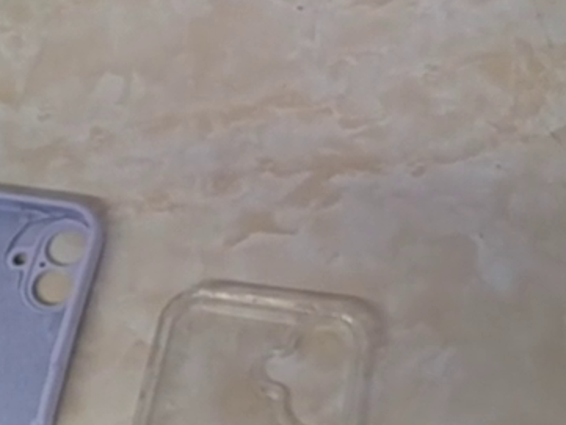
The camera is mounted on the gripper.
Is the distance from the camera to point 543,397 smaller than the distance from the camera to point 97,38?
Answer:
Yes
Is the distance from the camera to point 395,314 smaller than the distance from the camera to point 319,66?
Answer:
Yes
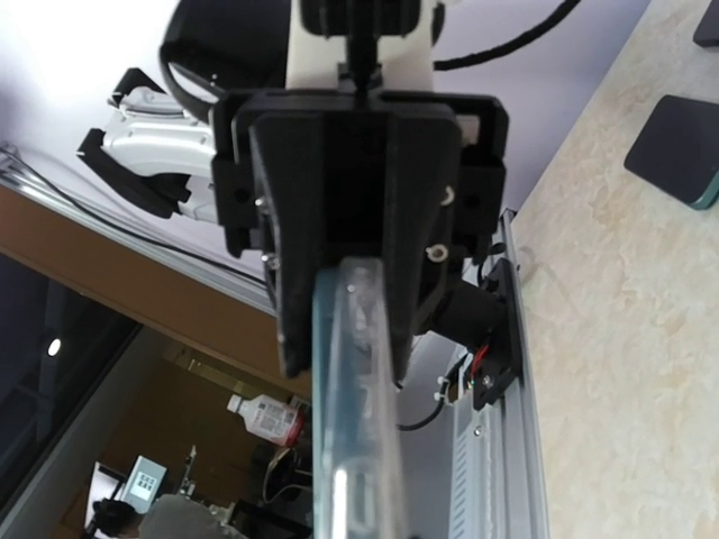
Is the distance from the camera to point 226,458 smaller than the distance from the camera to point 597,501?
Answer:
No
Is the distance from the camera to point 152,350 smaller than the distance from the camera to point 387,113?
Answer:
No
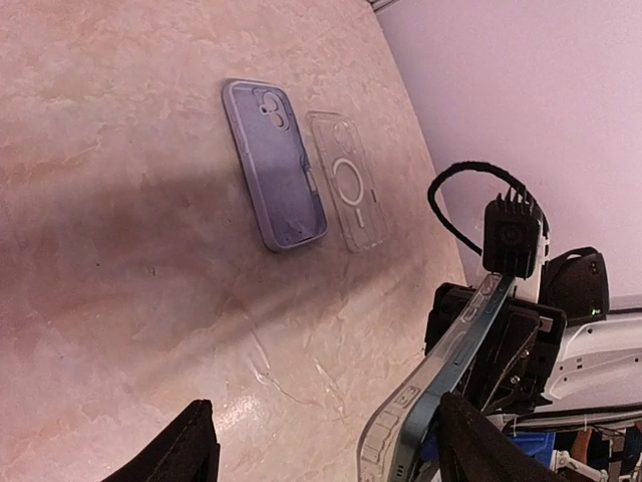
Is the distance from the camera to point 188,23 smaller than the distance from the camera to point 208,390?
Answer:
No
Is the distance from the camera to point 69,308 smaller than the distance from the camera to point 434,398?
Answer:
No
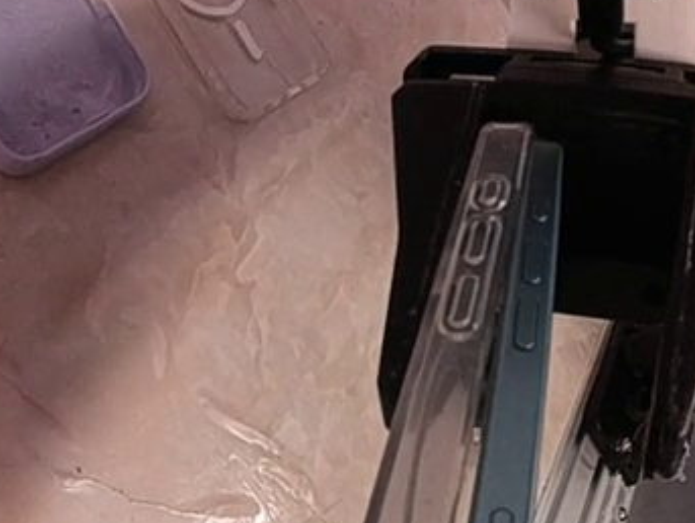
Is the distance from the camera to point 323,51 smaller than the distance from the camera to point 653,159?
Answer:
No
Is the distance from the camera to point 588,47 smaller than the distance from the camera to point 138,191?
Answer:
Yes
